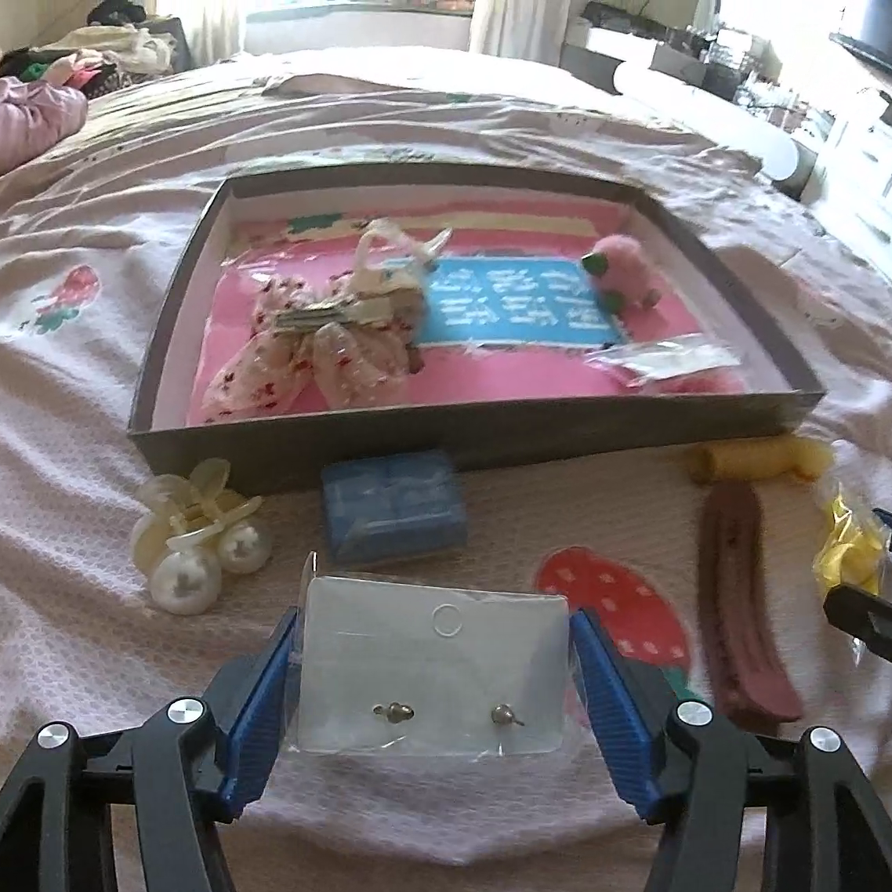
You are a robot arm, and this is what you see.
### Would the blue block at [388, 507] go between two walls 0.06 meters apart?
yes

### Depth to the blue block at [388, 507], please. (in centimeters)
14.1

